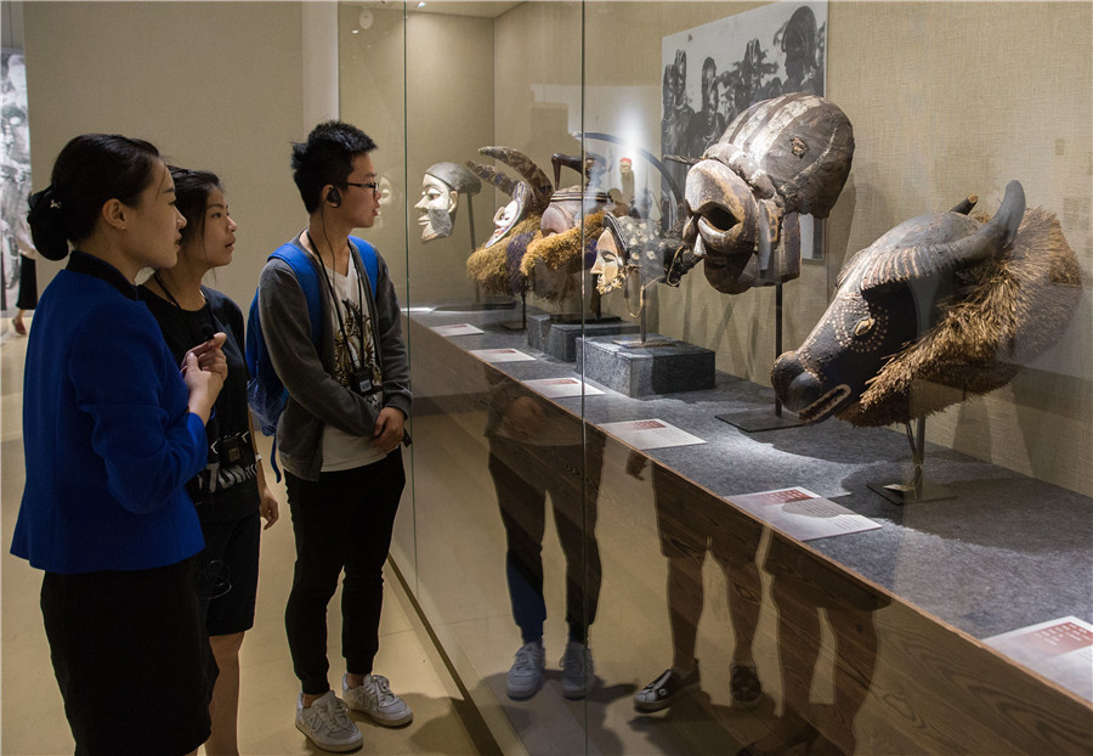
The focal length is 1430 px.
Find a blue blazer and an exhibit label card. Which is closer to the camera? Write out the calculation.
Blue blazer: pixel (103, 432), depth ~ 239.0 cm
Exhibit label card: pixel (803, 513), depth ~ 214.8 cm
Comparison: 214.8 < 239.0
Answer: exhibit label card
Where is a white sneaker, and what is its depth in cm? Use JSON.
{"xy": [377, 700], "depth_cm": 382.3}
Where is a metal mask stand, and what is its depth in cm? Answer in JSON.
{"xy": [765, 415], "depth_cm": 238.4}
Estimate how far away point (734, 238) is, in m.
2.62
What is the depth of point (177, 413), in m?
2.56
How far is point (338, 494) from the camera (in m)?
3.52
